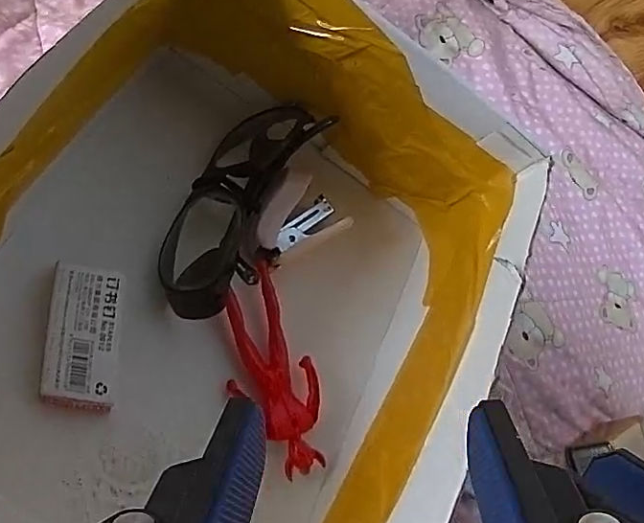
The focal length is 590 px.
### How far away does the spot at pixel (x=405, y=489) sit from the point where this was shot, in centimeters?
23.7 centimeters

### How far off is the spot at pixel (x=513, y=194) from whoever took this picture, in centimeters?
31.6 centimeters

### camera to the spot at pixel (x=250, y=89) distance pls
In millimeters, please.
357 millimeters

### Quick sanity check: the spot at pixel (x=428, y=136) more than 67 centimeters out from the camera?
no

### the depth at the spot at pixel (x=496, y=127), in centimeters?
30.5 centimeters

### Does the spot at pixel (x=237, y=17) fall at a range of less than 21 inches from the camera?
yes

